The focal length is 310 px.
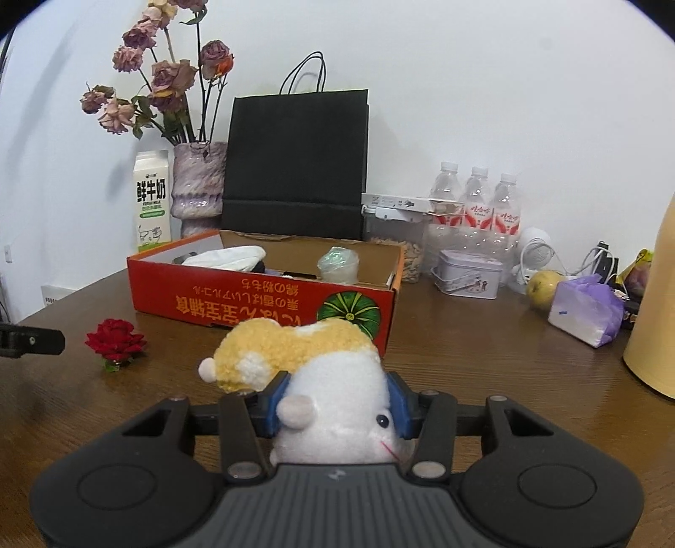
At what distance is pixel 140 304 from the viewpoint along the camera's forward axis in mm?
344

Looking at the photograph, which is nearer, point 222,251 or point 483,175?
point 222,251

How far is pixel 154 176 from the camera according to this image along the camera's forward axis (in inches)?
18.93

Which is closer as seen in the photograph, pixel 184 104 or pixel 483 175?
pixel 184 104

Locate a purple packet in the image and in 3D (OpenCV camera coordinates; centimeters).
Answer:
(587, 308), at (35.0, 0.6, 33.9)

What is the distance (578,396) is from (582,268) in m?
0.478

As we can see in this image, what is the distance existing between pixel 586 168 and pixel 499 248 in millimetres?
313

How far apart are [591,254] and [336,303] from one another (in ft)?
2.136

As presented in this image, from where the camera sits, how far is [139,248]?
0.514 m

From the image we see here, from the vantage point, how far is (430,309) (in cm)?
42.6

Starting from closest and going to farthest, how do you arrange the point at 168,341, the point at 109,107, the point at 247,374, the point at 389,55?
1. the point at 247,374
2. the point at 168,341
3. the point at 109,107
4. the point at 389,55

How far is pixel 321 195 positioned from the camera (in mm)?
493

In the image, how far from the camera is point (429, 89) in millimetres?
493

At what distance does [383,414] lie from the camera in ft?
0.361

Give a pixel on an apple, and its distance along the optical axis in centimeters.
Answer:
(544, 287), 42.4 centimeters

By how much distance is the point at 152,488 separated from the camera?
4.4 centimetres

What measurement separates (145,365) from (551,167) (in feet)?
2.487

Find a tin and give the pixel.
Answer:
[468, 274]

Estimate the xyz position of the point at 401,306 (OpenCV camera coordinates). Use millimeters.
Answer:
(88, 3, 432)

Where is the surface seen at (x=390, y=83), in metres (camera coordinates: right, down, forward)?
(0.104, -0.437, 0.501)
